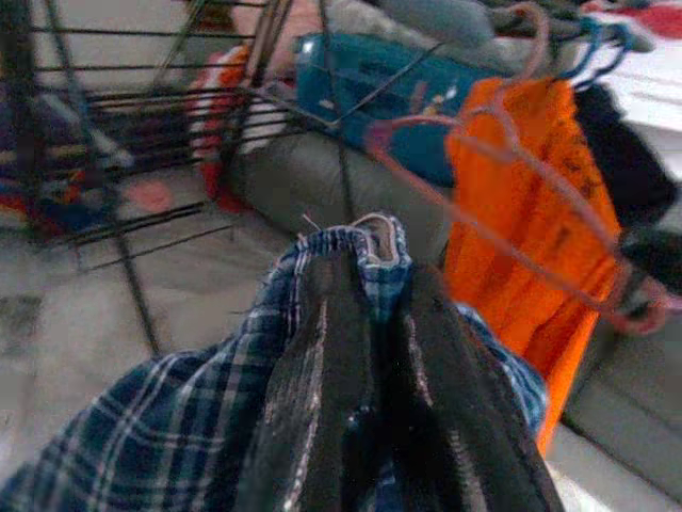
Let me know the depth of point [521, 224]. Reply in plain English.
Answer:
From the lens, point [521, 224] is about 21.5 inches away.
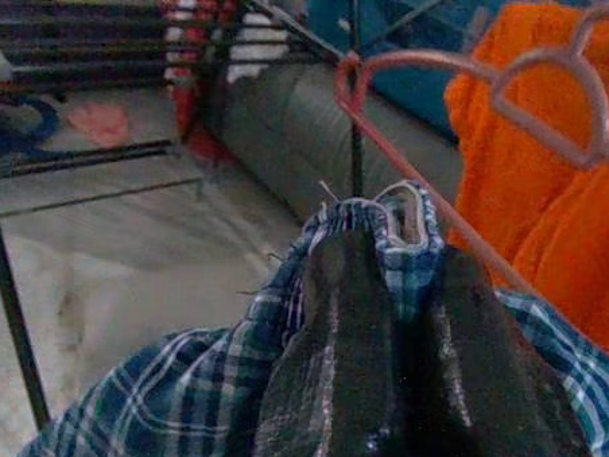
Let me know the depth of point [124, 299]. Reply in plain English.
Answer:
From the lens, point [124, 299] is about 40.8 inches away.
